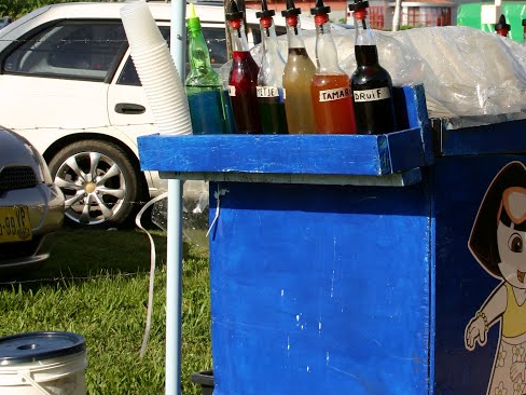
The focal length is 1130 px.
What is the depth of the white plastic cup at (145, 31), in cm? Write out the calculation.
Edge pixels: (131, 1), (147, 51)
Real span ≈ 15.9 cm
Apparent span = √((147 − 131)² + (51 − 1)²) = 52 px
Depth = focal length × real span / apparent span = 1130 × 15.9 / 52 = 345.5 cm
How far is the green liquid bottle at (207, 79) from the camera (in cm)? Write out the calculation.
Edge pixels: (190, 4), (211, 134)
Real span ≈ 40.4 cm
Apparent span = √((211 − 190)² + (134 − 4)²) = 132 px
Depth = focal length × real span / apparent span = 1130 × 40.4 / 132 = 345.8 cm
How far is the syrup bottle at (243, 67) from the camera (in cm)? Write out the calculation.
Edge pixels: (236, 4), (242, 134)
Real span ≈ 38.6 cm
Apparent span = √((242 − 236)² + (134 − 4)²) = 130 px
Depth = focal length × real span / apparent span = 1130 × 38.6 / 130 = 335.5 cm
